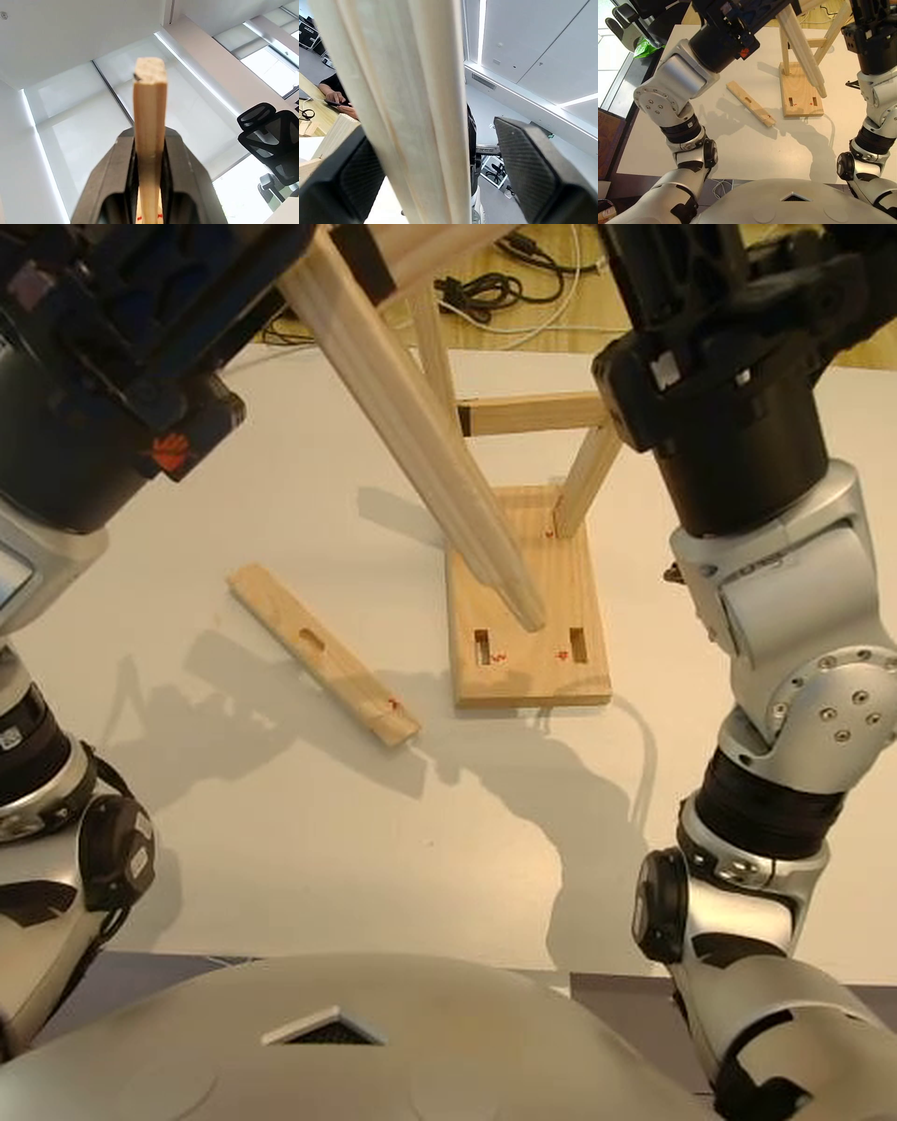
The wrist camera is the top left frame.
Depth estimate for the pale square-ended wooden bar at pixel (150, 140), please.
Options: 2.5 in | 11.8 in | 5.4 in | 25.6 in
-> 2.5 in
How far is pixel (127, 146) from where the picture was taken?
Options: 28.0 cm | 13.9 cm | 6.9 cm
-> 6.9 cm
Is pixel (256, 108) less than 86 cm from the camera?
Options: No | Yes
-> No
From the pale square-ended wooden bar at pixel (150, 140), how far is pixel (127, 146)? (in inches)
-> 0.5 in
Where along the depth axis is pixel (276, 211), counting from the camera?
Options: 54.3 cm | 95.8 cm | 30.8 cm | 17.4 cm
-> 54.3 cm
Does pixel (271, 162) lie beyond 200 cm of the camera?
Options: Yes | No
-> No
